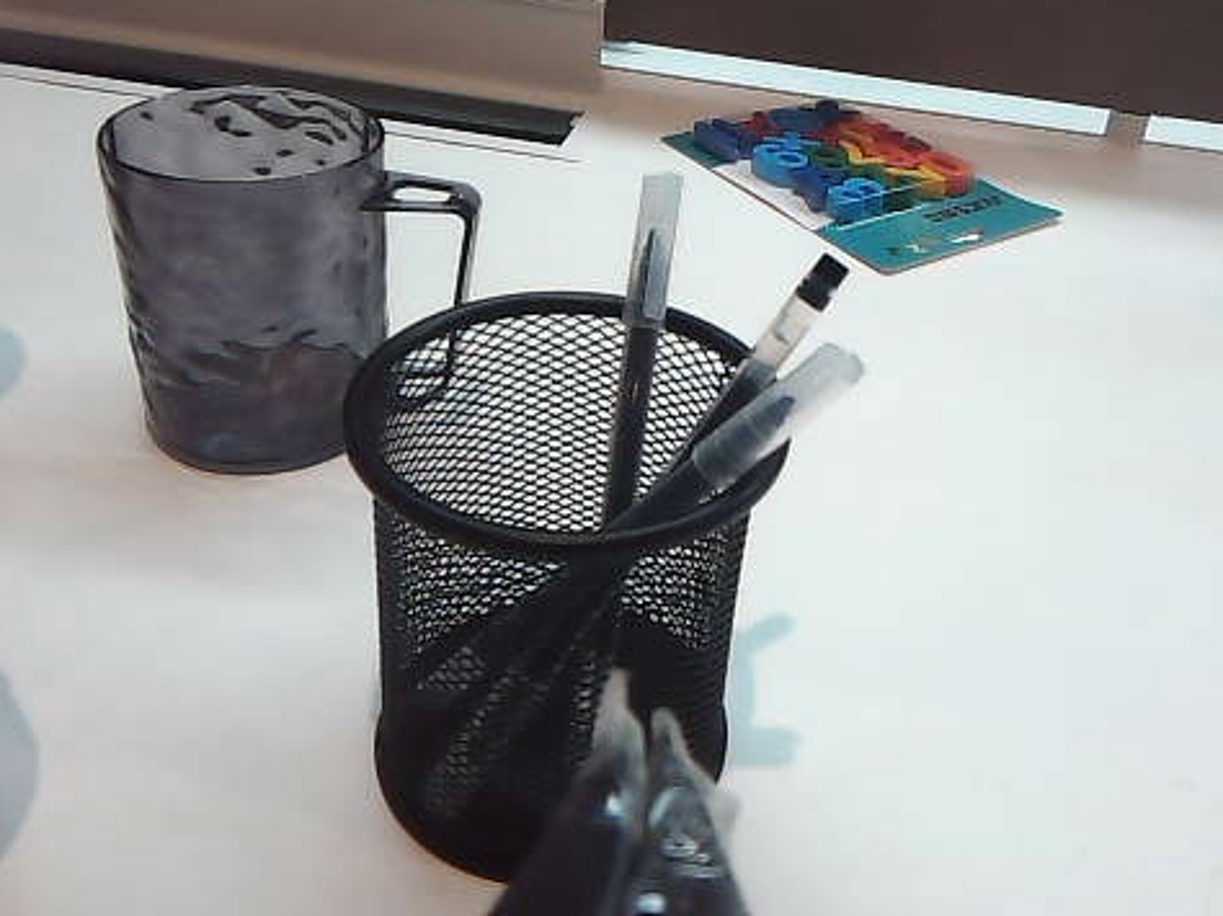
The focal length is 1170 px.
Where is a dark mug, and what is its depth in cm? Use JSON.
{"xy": [251, 194], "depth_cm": 31.5}
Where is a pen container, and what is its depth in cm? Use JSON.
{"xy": [481, 414], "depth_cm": 27.7}
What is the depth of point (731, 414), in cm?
24.7
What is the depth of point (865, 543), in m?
0.362
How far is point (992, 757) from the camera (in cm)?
29.5
